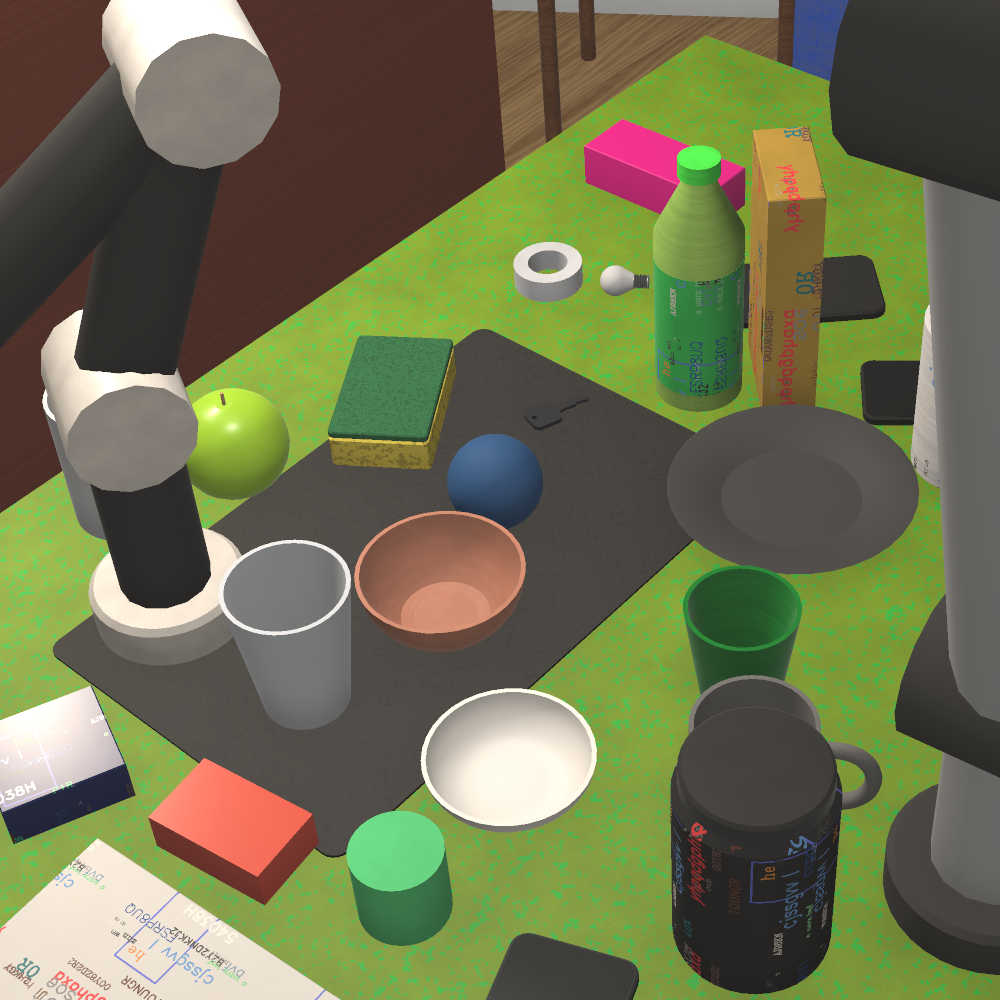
<question>Distance of the cup seen at (285, 600) from the lens?
A: 0.6 m
B: 2.5 m
C: 1.2 m</question>
<answer>C</answer>
<question>Is the bowl seen at (509, 759) set back farther from the camera than the surface at (235, 503)?
A: Yes
B: No</question>
<answer>B</answer>
<question>Is the key seen at (550, 412) or is the box seen at (59, 765) the farther one from the camera?
A: the key
B: the box</question>
<answer>A</answer>
<question>How far does the camera sit from the surface at (829, 174)?
A: 0.9 m
B: 1.6 m
C: 0.5 m
D: 0.3 m</question>
<answer>B</answer>
<question>How far into the scene is the surface at (767, 607), counting from the camera?
A: 1.2 m
B: 0.6 m
C: 0.3 m</question>
<answer>A</answer>
<question>How much distance separates the camera from the surface at (582, 635)?
A: 1.3 m
B: 2.1 m</question>
<answer>A</answer>
<question>How far from the camera would you say the surface at (532, 619) is?
A: 2.2 m
B: 1.3 m</question>
<answer>B</answer>
